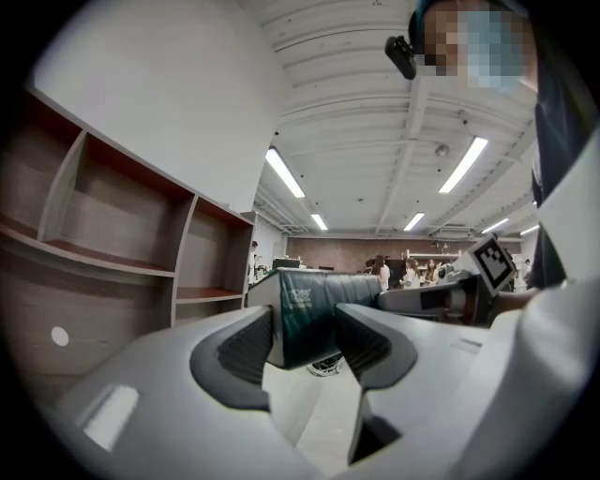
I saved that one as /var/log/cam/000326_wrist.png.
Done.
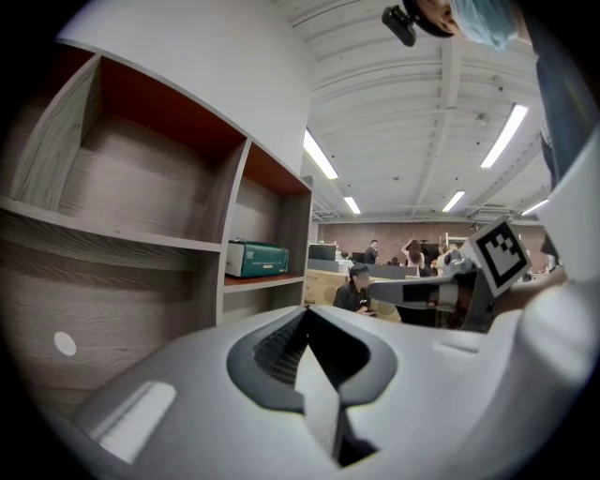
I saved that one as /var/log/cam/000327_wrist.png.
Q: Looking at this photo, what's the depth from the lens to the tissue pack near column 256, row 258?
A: approx. 29 cm
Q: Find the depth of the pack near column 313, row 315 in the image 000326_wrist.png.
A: approx. 10 cm
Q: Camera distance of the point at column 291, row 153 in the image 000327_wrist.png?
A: approx. 56 cm
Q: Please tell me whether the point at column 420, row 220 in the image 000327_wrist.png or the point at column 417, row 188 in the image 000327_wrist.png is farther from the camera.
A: the point at column 420, row 220 in the image 000327_wrist.png
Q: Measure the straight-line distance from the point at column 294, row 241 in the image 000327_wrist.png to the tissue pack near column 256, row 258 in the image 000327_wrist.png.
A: approx. 17 cm
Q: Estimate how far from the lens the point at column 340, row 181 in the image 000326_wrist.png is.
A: approx. 257 cm
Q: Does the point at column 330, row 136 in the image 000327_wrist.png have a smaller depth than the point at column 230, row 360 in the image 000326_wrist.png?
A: no
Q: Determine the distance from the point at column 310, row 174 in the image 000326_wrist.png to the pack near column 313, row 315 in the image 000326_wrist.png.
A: approx. 272 cm
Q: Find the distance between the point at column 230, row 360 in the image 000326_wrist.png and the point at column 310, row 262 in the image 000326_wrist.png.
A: approx. 508 cm
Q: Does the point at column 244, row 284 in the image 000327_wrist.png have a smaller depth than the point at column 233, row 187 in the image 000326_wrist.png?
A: yes
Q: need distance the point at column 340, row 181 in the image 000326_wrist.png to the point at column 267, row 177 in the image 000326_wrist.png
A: approx. 143 cm
